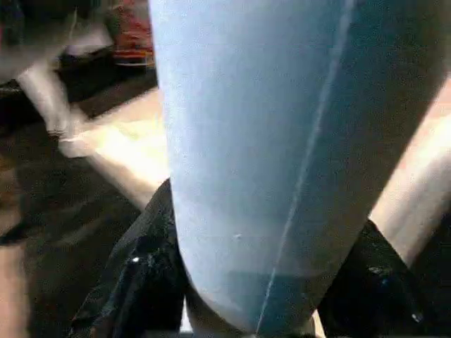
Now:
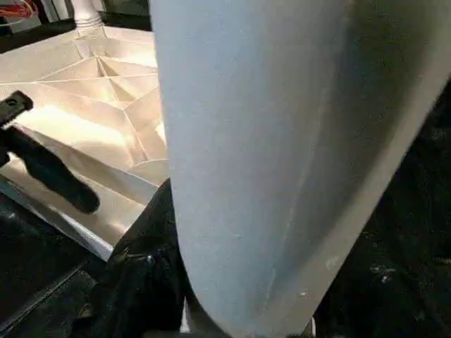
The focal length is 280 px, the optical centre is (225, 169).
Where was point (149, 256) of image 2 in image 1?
on the gripper
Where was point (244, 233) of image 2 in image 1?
moved
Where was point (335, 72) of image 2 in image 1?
on the gripper
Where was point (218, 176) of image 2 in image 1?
moved
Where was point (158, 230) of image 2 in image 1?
on the gripper
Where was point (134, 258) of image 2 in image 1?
on the gripper
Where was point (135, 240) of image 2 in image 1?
on the gripper
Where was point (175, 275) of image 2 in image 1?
on the gripper
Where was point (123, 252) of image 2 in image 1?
on the gripper
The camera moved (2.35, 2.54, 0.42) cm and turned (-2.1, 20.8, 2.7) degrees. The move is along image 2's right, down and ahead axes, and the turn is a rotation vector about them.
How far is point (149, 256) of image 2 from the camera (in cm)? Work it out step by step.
In image 1: it moves with the camera, so can't triangulate
Depth by eye ≈ 6.4 cm
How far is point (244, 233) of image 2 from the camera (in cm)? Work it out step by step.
In image 1: it moved, so can't triangulate
Depth by eye ≈ 5.6 cm
